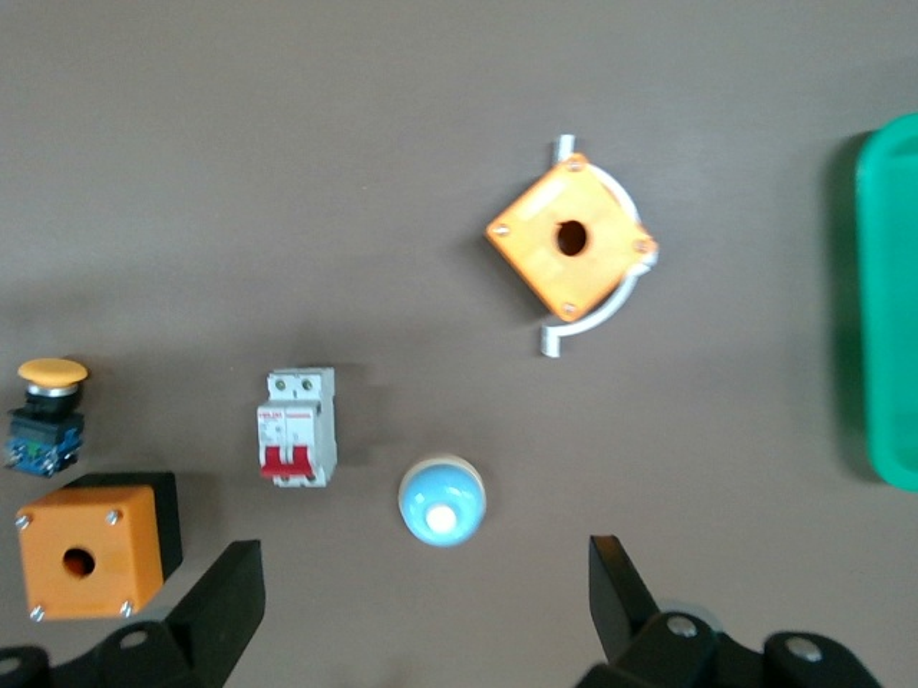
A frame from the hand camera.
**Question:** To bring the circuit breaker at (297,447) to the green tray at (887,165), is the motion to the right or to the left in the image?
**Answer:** right

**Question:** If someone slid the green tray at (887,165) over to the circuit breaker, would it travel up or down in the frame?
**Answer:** down

